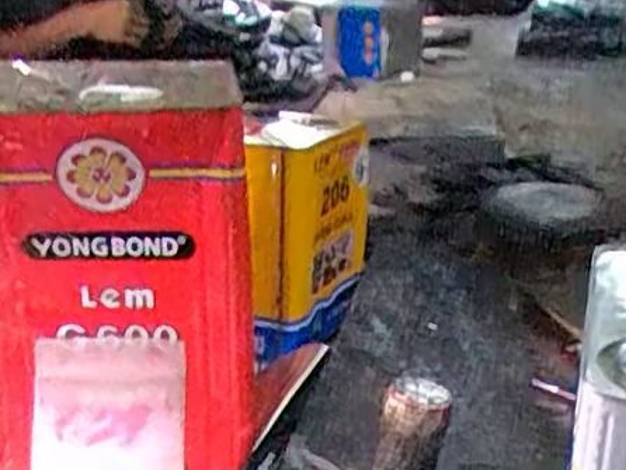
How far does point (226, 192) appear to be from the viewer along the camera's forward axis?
26.81 inches

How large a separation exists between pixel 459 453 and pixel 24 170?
47.6 centimetres

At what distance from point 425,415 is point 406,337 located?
1.265 ft

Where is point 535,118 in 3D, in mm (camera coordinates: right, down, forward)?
(637, -333, 2390)

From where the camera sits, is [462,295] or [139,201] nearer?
[139,201]

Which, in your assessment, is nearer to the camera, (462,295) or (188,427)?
(188,427)

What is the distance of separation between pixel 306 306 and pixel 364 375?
146 millimetres

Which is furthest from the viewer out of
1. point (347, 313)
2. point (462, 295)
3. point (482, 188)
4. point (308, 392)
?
point (482, 188)

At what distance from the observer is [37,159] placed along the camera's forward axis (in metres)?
0.654

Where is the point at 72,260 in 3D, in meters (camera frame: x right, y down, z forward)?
(-0.203, 0.021, 0.703)

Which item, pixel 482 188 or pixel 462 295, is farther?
pixel 482 188

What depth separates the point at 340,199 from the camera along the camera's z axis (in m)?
1.037

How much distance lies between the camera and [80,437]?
746mm

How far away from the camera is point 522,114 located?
2416 mm

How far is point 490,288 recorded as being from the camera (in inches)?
47.91

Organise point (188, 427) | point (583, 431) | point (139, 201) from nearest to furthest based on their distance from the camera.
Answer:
point (583, 431) → point (139, 201) → point (188, 427)

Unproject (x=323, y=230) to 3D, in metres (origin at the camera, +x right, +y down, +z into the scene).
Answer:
(0.013, -0.005, 1.057)

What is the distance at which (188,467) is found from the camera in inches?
29.83

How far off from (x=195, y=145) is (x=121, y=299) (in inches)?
6.09

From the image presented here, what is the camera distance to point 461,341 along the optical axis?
1.013 meters

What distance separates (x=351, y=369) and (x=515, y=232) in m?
0.554

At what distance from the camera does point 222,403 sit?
76.9 cm

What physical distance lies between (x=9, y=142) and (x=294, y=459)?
1.268 ft
